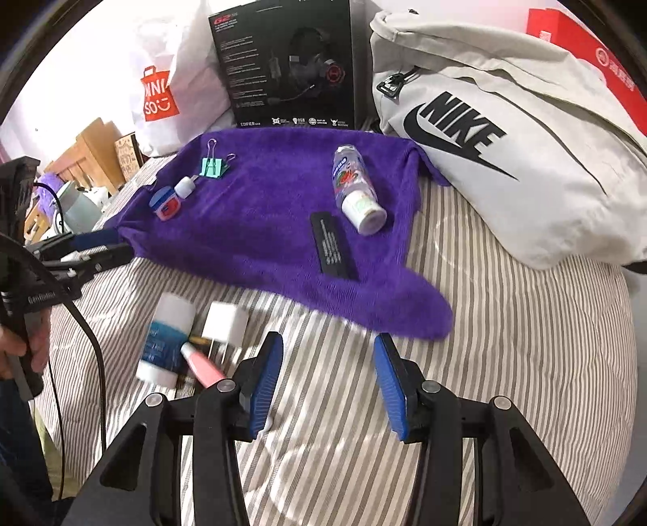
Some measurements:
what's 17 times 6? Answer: 17 times 6 is 102.
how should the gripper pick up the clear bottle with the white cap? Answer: Close gently around the sides of the bottle so the plastic doesn't get squashed.
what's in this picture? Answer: Two black gripper jaws with blue tips face a striped surface holding a purple cloth, small bottles, a binder clip, a Nike bag and a headphone box, with a hand holding another device at the left.
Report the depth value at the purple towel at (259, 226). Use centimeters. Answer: 23.7 centimetres
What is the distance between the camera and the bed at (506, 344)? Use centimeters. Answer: 16.0 centimetres
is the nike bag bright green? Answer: No, the Nike bag is off-white with a black logo.
